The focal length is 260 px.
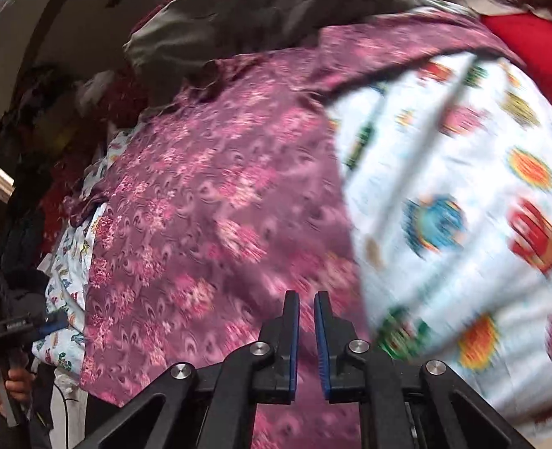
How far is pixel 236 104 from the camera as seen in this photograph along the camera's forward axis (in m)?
0.337

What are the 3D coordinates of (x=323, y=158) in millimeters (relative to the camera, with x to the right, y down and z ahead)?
(41, -58, 213)

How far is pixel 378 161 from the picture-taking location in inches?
7.23

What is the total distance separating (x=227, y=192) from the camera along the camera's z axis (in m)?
0.248

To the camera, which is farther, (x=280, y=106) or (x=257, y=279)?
(x=280, y=106)

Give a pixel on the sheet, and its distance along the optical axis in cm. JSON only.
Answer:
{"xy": [481, 217], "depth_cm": 13.0}

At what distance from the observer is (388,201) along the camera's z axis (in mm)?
171

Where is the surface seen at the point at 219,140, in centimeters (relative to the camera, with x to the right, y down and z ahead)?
(-7.2, -10.6, 30.2)

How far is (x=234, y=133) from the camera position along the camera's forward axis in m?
0.294

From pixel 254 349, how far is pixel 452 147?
19.6 cm

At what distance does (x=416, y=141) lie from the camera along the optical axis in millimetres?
174

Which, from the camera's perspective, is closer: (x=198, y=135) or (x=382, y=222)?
(x=382, y=222)

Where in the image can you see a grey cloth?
(275, 2)

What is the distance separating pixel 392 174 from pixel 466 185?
0.059 m

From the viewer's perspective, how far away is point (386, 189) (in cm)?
17.4

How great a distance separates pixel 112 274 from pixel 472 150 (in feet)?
1.407

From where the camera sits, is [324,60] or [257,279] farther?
[324,60]

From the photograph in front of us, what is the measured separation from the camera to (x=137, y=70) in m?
0.468

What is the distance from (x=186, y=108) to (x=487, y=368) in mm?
549
